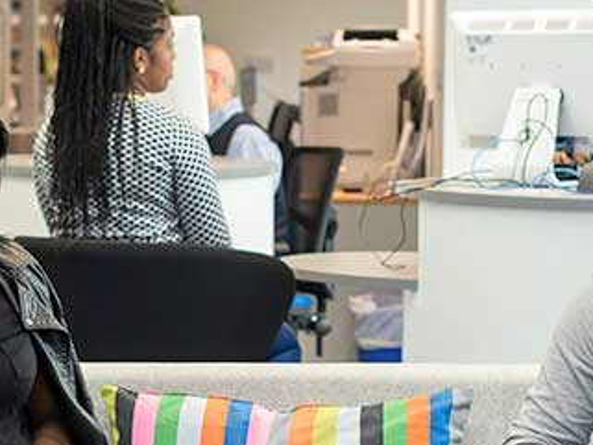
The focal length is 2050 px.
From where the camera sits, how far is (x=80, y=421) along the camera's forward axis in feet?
10.6

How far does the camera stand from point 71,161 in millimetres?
4423

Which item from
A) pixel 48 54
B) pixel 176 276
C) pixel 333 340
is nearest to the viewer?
pixel 176 276

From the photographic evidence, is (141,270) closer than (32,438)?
No

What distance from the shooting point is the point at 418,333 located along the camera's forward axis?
4.83 meters

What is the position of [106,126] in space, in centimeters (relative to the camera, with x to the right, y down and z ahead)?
(-41, -21, 444)

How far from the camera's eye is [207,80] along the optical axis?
8196 millimetres

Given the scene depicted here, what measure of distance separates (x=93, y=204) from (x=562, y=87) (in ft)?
4.16

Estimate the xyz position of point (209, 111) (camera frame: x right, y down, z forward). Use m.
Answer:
(-0.35, -0.44, 8.18)

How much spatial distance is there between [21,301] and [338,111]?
6822 mm

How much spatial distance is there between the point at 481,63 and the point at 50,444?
2.22 metres

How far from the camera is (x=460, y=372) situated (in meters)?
3.59

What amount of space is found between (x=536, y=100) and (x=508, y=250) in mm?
587

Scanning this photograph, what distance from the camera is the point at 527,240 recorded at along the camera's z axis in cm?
454

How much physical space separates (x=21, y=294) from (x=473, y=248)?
1.62 metres

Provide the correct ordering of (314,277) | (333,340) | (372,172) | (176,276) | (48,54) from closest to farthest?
(176,276), (314,277), (333,340), (372,172), (48,54)

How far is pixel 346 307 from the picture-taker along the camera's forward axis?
7.17m

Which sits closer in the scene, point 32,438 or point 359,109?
point 32,438

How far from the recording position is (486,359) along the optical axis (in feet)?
15.2

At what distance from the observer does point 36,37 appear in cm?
1620

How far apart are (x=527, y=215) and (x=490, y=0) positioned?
512 cm

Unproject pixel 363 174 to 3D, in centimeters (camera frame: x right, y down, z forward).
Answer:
(31, -22, 962)
